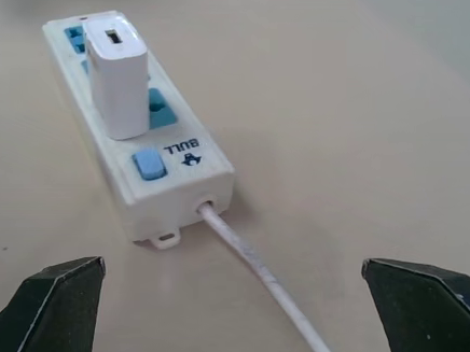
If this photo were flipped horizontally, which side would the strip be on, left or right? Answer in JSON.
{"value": "right"}
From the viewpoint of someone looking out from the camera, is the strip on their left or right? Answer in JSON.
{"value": "left"}
